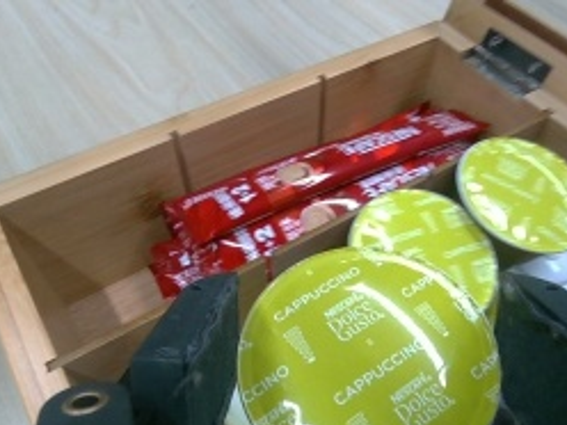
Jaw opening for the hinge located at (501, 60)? 2.0 cm
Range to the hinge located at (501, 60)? 23.1 cm
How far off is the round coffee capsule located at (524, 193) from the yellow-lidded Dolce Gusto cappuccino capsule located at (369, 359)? 12.4 cm
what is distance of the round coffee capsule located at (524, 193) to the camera 18.2 cm
